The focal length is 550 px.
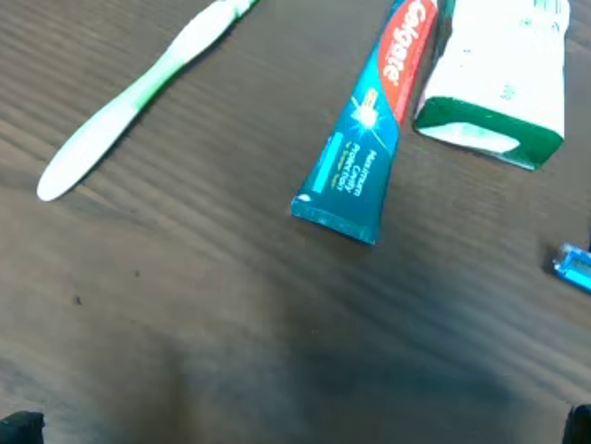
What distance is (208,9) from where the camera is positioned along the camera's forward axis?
24.6cm

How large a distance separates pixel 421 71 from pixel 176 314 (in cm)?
15.0

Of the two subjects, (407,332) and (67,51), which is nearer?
(407,332)

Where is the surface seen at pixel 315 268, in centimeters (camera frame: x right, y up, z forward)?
(0.7, -1.7, 19.7)

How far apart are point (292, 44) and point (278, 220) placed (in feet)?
0.303

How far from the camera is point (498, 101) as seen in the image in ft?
0.690

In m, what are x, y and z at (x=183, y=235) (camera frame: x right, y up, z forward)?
(-0.041, -0.005, 0.198)

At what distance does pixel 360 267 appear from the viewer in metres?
0.200

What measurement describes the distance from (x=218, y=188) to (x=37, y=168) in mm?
68

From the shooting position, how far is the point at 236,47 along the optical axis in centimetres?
24.6

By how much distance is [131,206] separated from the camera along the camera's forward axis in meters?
0.201

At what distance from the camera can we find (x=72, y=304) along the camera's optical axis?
0.592 ft

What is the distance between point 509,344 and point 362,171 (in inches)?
3.24

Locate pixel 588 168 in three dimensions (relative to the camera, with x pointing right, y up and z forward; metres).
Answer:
(0.127, 0.023, 0.236)

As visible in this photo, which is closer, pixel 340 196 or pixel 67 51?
pixel 340 196

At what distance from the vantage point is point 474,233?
0.213 m

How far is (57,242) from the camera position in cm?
19.1

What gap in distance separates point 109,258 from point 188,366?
48 millimetres

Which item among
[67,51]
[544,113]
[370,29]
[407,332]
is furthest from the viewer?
[370,29]

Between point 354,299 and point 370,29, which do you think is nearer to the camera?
point 354,299

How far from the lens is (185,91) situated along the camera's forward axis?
230 mm

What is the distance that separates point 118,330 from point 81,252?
1.28 inches

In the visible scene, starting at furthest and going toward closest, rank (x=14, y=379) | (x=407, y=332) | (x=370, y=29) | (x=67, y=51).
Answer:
1. (x=370, y=29)
2. (x=67, y=51)
3. (x=407, y=332)
4. (x=14, y=379)
